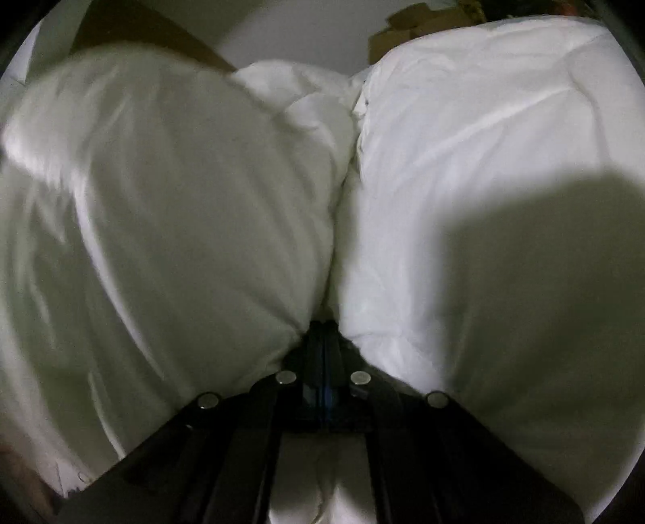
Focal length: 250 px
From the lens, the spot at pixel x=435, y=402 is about 0.063 metres away.
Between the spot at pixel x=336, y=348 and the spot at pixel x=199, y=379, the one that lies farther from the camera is the spot at pixel x=336, y=348.
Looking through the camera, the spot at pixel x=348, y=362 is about 0.090 metres away.
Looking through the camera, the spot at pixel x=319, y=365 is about 0.085 metres away.
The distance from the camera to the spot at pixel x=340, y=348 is 0.097 metres.
